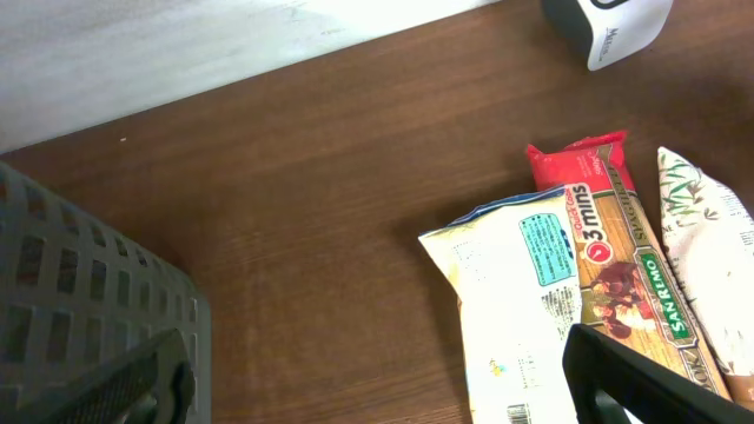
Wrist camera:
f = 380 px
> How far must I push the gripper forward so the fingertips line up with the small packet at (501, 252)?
Around 0.208 meters forward.
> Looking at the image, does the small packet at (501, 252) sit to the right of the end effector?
yep
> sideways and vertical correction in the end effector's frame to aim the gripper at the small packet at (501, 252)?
Shift 0.105 meters right and 0.102 meters down.
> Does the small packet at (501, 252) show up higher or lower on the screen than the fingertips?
In the frame, the small packet at (501, 252) appears higher than the fingertips.
